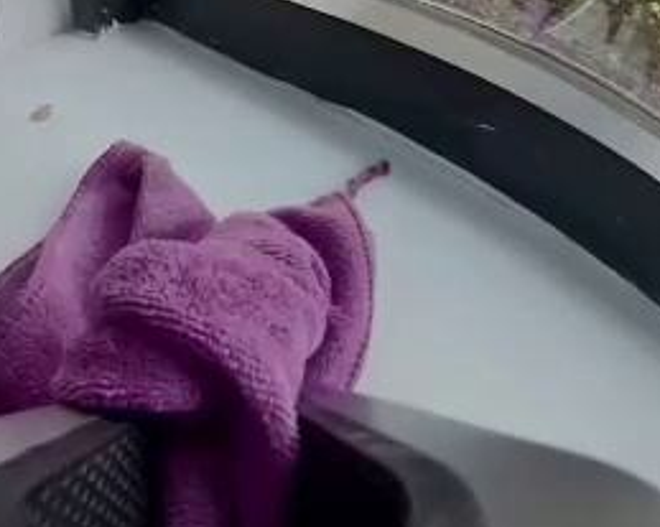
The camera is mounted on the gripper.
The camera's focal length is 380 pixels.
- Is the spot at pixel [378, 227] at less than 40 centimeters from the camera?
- yes
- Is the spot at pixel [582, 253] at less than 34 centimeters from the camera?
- yes
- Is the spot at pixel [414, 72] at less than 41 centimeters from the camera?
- yes
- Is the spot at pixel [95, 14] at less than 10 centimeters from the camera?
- no
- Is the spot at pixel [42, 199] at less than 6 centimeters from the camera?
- no
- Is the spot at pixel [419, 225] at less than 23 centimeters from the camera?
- yes
